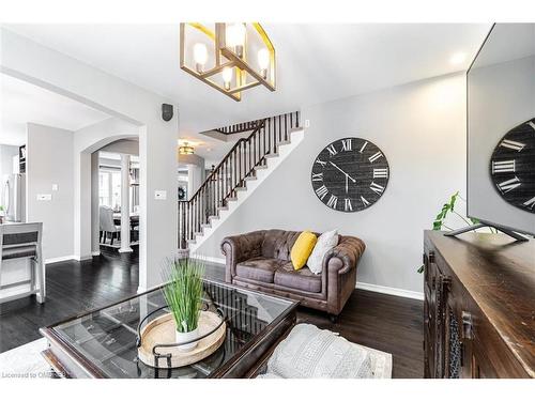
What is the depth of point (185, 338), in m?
1.151
